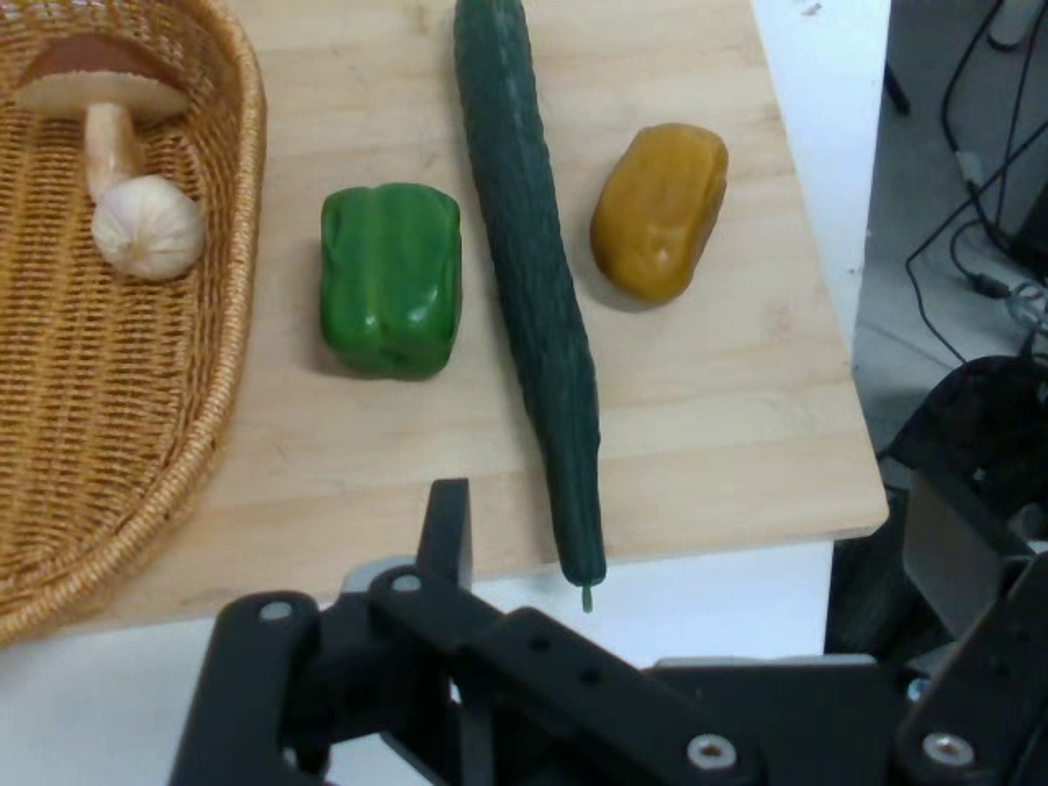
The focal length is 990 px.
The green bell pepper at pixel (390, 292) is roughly 6 cm across.
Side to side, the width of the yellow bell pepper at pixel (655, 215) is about 5 cm.
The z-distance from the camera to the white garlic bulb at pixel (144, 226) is 46 cm.
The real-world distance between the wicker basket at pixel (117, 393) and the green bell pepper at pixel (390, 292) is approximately 15 cm.
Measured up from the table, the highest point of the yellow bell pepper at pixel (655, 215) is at 7 cm.
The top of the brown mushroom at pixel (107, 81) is 9 cm above the table.
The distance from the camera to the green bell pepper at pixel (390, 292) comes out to 43 cm.
